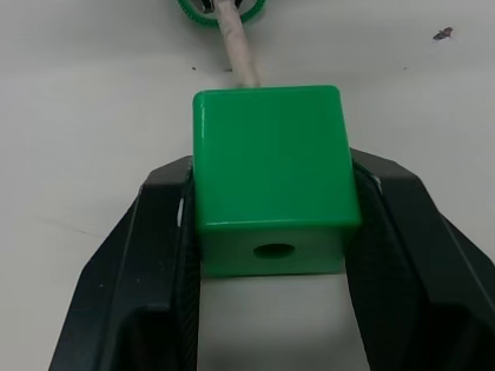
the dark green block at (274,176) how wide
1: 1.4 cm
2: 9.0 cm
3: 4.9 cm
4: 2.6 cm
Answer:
4
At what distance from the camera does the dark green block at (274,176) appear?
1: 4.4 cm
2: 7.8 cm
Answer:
2
